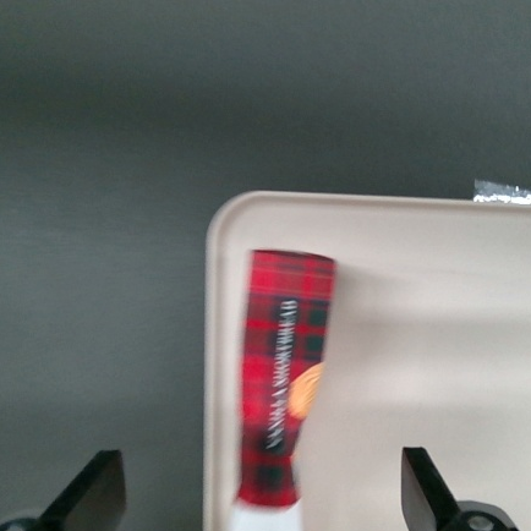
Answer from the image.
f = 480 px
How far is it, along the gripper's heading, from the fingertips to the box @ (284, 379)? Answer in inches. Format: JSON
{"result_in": 2.3}
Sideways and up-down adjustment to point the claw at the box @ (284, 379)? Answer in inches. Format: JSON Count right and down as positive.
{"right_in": 0.3, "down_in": -0.2}
